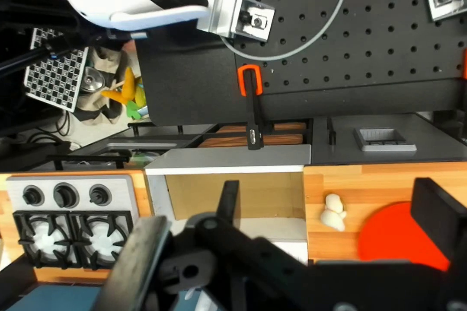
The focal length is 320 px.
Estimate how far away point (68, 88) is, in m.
1.118
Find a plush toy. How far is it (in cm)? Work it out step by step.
Position in the image: (334, 213)
Opposite edges: (331, 228), (339, 196)
Span in the image = sqrt((339 - 331)^2 + (228 - 196)^2) = 33 px
Actual span: about 6.4 cm
Distance = focal length * actual span / span in the image = 320 * 6.4 / 33 = 62.1 cm
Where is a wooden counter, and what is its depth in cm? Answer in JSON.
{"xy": [364, 185], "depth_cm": 58.7}
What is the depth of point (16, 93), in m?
1.127
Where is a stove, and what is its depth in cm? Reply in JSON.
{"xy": [75, 224], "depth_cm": 69.3}
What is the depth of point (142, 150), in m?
0.920
